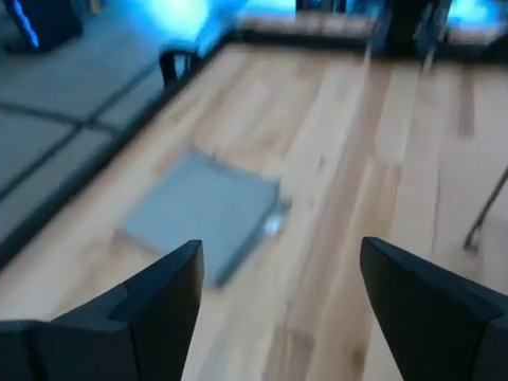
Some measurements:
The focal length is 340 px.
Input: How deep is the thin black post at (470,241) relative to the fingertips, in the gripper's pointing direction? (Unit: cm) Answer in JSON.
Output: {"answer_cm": 23.3}
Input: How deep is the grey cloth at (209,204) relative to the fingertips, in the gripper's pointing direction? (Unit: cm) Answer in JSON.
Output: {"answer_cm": 29.6}
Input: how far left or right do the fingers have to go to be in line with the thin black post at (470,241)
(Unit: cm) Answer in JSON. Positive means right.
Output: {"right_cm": 22.9}
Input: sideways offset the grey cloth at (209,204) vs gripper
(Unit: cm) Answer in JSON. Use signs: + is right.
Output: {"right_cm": -6.0}
